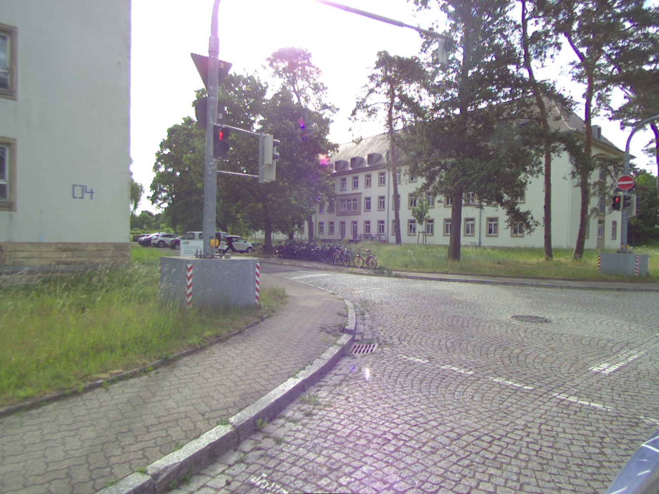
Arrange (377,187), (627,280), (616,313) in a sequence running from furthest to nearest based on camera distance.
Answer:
(377,187) → (627,280) → (616,313)

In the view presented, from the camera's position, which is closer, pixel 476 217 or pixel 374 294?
pixel 374 294

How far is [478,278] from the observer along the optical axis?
1559 centimetres

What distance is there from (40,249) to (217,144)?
10073 mm

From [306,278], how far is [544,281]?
28.5 feet

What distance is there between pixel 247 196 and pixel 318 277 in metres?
13.3

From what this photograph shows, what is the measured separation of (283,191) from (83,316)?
1040 inches

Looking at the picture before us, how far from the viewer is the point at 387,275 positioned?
1695 cm

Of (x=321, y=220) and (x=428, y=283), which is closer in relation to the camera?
(x=428, y=283)

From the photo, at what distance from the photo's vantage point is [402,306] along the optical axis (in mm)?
9362

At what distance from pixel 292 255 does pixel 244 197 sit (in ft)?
15.6

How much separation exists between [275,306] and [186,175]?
43151 mm

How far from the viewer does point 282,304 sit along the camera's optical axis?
879 centimetres

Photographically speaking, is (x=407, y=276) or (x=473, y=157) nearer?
(x=407, y=276)

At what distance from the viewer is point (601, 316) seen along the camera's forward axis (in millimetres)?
8200

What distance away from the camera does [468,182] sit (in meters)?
16.4

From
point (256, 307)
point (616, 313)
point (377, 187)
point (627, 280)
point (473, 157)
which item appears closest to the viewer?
point (256, 307)

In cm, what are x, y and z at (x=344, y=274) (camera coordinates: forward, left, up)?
(1650, -60, -107)

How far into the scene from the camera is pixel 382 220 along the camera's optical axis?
2427 inches

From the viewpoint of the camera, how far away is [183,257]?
286 inches

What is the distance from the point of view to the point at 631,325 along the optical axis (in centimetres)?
728

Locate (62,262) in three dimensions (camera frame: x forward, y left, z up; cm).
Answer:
(1397, 917, -49)

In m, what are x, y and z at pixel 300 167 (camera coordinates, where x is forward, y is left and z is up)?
(27.32, 1.94, 5.13)
